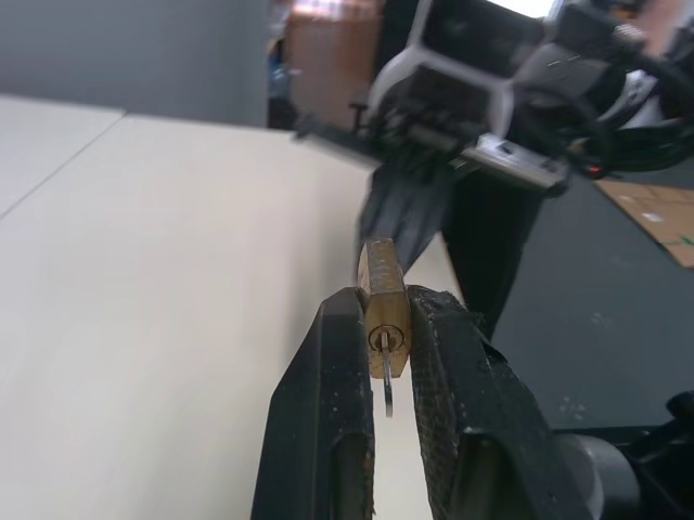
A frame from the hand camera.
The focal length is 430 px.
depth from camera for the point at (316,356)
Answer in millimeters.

approx. 72mm

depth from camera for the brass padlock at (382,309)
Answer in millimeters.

approx. 94mm

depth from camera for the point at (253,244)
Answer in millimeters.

approx. 360mm

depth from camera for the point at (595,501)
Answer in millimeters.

approx. 323mm

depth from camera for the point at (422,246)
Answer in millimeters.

approx. 179mm

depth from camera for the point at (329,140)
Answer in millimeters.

approx. 204mm

